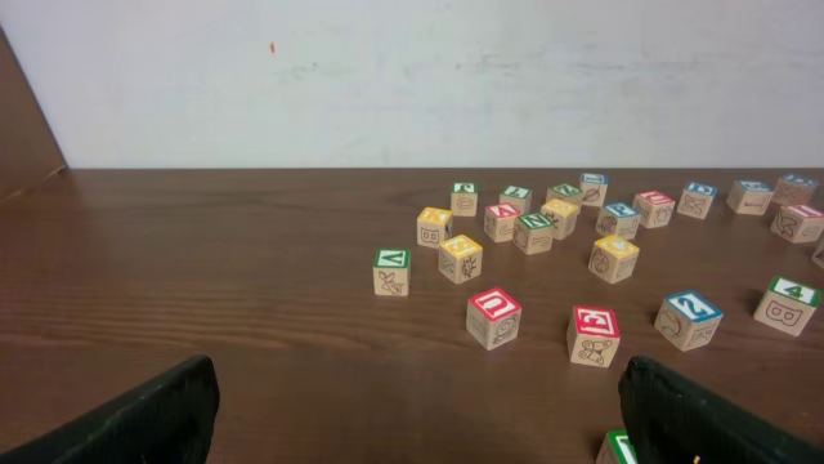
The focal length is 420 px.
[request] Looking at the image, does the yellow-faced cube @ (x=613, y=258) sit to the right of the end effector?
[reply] Yes
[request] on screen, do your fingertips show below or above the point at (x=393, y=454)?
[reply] The fingertips appear above the point at (x=393, y=454) in the photo.
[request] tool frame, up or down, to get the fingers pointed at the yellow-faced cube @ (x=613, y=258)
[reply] You'd move down.
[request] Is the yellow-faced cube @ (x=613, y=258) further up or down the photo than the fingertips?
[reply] In the photo, the yellow-faced cube @ (x=613, y=258) appears further up.
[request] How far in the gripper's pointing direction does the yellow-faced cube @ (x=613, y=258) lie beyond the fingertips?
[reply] 0.254 metres more.
